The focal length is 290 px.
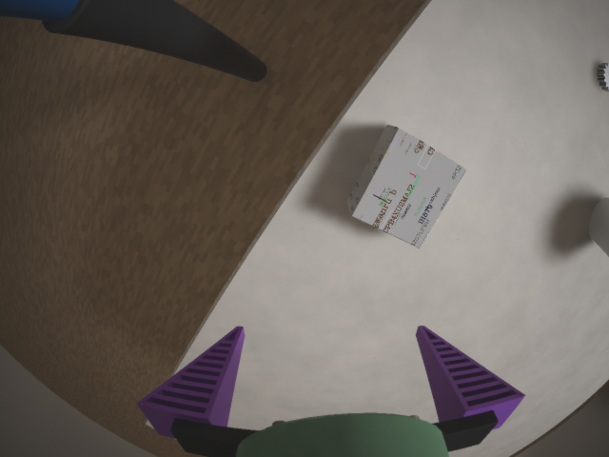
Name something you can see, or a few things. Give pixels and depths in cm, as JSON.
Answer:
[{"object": "gear", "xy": [600, 80], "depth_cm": 16.0}, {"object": "box", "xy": [404, 187], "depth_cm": 19.7}]

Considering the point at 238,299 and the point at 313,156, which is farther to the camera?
the point at 238,299

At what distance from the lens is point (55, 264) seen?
1.432m

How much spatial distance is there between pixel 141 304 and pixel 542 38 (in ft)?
6.148

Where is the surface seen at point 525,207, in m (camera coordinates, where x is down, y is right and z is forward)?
(-0.022, 0.221, 0.231)

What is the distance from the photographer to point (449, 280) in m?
0.268

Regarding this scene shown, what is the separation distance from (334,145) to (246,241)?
1086mm

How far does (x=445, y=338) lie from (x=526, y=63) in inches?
12.16

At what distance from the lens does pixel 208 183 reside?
1.167 m

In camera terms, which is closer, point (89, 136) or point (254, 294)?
point (254, 294)

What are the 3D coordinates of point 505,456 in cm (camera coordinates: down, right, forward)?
(66.8, 58.4, 50.9)

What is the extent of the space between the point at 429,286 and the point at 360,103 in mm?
188

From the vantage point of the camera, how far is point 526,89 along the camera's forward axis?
186 millimetres

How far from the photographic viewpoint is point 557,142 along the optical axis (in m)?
0.201

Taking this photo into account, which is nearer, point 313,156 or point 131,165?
point 313,156

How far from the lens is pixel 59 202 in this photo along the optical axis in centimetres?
124.6

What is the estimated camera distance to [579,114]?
185 mm

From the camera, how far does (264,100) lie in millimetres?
1022
